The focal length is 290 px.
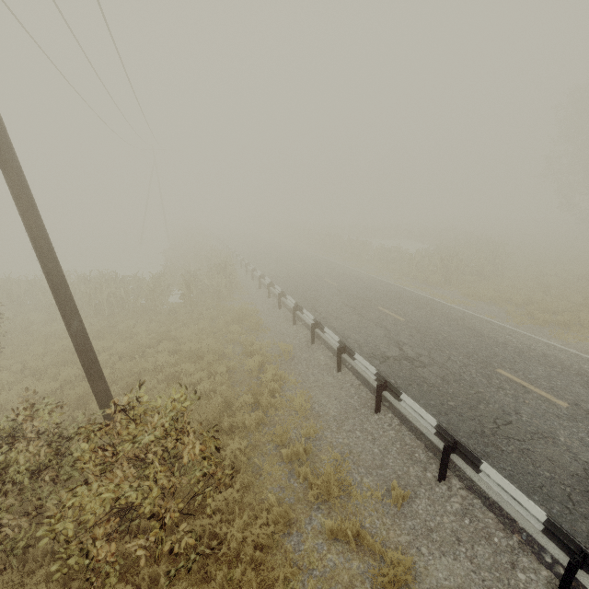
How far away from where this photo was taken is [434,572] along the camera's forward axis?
14.0ft

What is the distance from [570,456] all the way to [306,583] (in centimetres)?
560

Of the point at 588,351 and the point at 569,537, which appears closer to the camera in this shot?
the point at 569,537

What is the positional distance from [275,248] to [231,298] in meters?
16.6

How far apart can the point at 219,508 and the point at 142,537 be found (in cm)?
168

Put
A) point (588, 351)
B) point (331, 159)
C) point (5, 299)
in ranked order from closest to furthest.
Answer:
point (588, 351)
point (5, 299)
point (331, 159)

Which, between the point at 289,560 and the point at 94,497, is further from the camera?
the point at 289,560

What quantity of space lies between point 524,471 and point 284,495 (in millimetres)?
4544

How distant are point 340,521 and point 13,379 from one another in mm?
10187

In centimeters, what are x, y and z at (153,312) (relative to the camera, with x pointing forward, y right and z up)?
(1401, -672, -85)

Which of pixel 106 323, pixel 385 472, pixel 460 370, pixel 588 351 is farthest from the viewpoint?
pixel 106 323

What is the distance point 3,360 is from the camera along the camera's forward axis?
10109 millimetres

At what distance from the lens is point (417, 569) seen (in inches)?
170

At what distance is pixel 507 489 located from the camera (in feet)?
15.1

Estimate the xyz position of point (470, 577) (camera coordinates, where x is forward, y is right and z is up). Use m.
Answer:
(4.22, 2.52, -4.05)

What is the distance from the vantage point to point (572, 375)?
27.8 ft

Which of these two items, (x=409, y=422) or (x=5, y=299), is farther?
(x=5, y=299)

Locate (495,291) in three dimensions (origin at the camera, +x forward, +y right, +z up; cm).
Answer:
(1711, 1168, 19)
